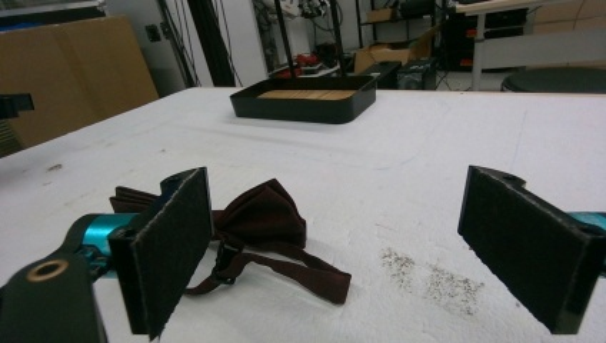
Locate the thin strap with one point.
(300, 275)
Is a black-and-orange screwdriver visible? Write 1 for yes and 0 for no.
0
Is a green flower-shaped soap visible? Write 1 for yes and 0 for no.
0
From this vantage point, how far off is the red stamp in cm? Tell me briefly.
There isn't a red stamp in this view.
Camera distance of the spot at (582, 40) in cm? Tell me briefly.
The depth of the spot at (582, 40) is 145.3 cm.
